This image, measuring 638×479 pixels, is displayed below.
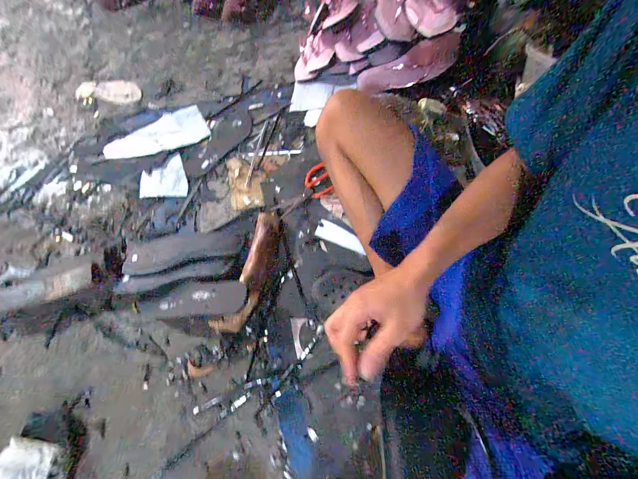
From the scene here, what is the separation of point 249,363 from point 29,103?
100.3cm

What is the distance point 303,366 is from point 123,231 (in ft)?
1.782

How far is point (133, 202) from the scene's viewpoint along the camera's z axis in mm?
706

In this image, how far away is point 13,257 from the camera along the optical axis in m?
0.657

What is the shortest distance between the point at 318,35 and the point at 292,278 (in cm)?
69.8

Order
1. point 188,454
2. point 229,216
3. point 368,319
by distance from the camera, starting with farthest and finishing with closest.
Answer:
point 229,216, point 188,454, point 368,319

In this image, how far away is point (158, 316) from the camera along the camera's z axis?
0.564 meters

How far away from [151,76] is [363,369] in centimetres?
98.1

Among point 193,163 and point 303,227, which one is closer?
point 303,227

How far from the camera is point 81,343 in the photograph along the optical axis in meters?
0.565

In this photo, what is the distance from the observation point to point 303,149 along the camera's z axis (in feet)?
2.503

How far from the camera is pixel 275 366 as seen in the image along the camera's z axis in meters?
0.544

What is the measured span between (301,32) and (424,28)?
0.393m

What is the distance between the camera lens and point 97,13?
1007mm

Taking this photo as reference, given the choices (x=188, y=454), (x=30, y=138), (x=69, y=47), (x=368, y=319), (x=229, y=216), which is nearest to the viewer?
(x=368, y=319)

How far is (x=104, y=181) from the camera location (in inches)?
28.53

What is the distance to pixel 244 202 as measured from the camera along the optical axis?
67.8 cm

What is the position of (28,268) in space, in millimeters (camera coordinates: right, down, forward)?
(-686, 68, 647)

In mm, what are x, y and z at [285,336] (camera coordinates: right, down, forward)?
(-68, 198, 559)

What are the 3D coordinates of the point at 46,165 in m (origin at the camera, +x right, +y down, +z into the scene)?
(-0.739, -0.201, 0.743)

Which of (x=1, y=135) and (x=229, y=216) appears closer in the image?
(x=229, y=216)

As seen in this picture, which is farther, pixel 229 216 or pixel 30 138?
pixel 30 138

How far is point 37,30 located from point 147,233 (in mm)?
1002
